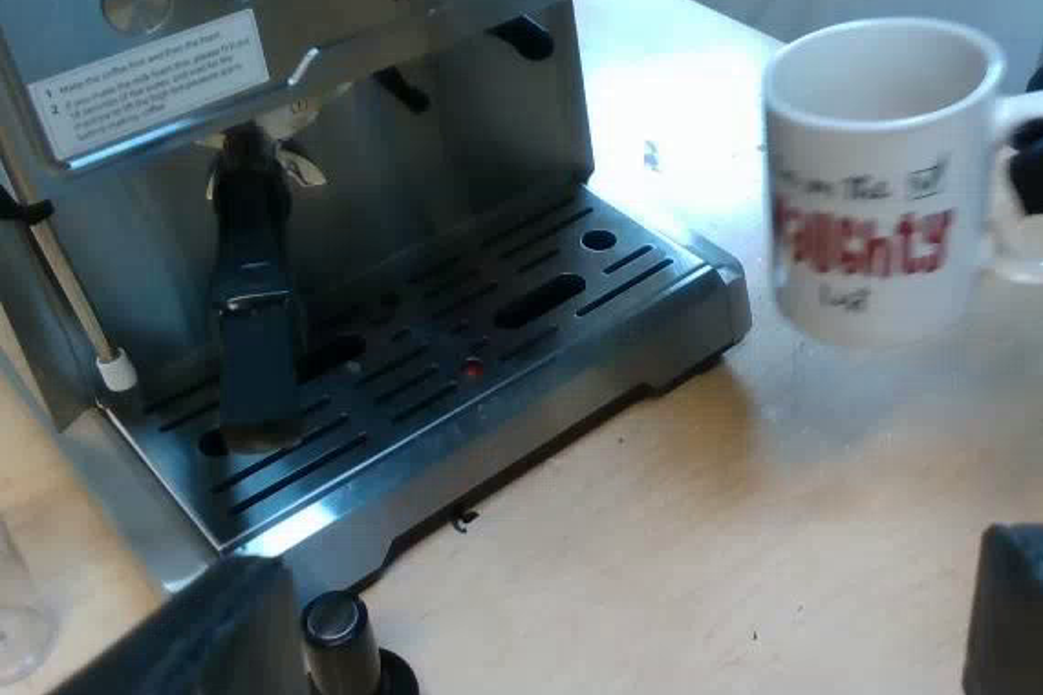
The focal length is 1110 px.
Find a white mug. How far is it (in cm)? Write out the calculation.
Position in the image: (879, 180)
Opposite edges: (930, 20), (946, 327)
Span in pixels = √((946 − 930)² + (327 − 20)²) = 307 px
Actual span ≈ 11.1 cm
Distance from the camera = focal length × actual span / span in pixels = 1110 × 11.1 / 307 = 40.1 cm
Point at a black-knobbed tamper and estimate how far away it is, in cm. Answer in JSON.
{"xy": [348, 675], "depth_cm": 41.0}
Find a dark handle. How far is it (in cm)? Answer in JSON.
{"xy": [247, 328], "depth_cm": 32.9}
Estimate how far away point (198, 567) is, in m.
0.436
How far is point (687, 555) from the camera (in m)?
0.509
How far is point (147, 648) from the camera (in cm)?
9.4
